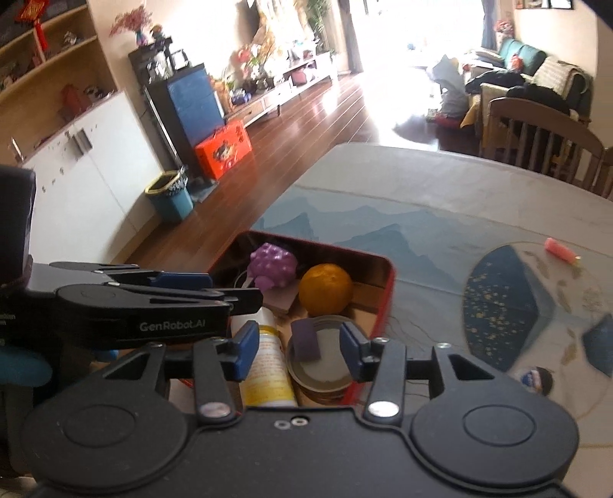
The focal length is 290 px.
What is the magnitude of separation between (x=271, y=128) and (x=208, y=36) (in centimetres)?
116.2

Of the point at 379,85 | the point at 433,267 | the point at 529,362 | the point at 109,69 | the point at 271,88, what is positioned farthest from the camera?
the point at 379,85

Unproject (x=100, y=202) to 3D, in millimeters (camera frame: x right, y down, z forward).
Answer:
(-1176, -364, 1370)

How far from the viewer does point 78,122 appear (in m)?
1.081

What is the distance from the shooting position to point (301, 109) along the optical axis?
9.305 feet

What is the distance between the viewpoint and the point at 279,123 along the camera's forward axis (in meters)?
2.644

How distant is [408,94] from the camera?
2.614 m

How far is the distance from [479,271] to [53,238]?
1.780 metres

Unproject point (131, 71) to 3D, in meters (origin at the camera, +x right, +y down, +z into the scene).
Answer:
(-1.232, -1.410, 1.477)

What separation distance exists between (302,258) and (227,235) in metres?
1.363

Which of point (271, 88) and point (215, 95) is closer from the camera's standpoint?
point (215, 95)

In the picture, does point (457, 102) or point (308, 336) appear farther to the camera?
point (457, 102)

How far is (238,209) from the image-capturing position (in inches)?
68.69

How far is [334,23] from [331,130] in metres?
2.454

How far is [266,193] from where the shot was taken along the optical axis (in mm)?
1800

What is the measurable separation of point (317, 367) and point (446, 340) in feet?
0.431

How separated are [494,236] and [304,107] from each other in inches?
121.11

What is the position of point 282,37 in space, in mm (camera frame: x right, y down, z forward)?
(-190, -2674, 2606)

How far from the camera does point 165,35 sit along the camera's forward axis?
1.532m

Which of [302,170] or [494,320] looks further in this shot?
[302,170]

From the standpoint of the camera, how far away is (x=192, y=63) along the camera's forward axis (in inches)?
69.50

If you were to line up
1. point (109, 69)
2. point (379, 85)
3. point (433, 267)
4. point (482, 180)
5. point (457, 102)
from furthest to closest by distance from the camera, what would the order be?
point (379, 85)
point (457, 102)
point (109, 69)
point (482, 180)
point (433, 267)

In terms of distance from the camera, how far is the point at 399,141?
201.1 centimetres
